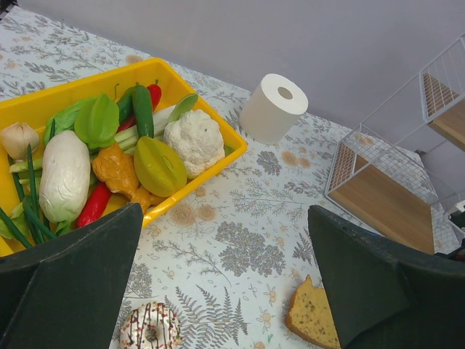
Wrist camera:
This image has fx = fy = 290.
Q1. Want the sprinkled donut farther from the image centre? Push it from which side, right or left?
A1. Right

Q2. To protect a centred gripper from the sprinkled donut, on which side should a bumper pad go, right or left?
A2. Left

